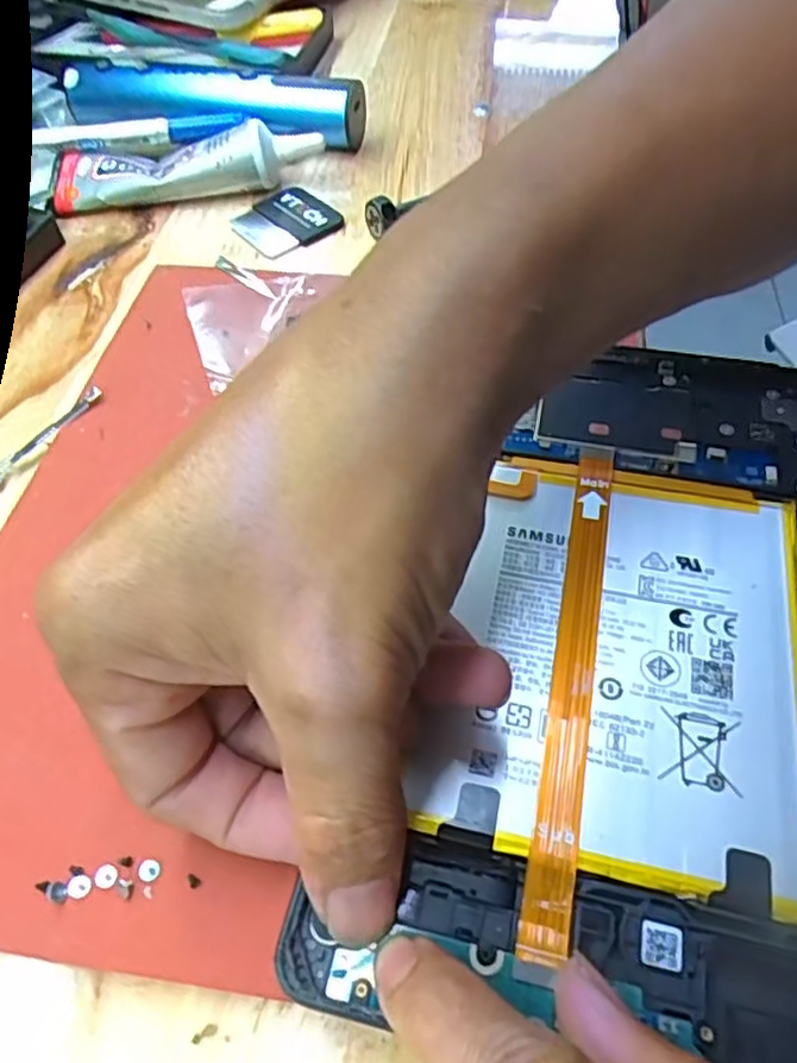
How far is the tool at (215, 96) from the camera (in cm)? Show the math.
Opposite edges: (66, 95), (366, 117)
Real size across the view ≈ 14.9 cm
Size in the image = √((366 - 66)² + (117 - 95)²) = 301 px
Focal length ≈ 740 px
Distance = focal length × real size / size in the image = 740 × 14.9 / 301 = 36.6 cm
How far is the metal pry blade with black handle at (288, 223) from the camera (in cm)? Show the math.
Opposite edges: (231, 226), (344, 221)
Real size across the view ≈ 5.1 cm
Size in the image = √((344 - 231)² + (226 - 221)²) = 113 px
Distance = focal length × real size / size in the image = 740 × 5.1 / 113 = 33.4 cm
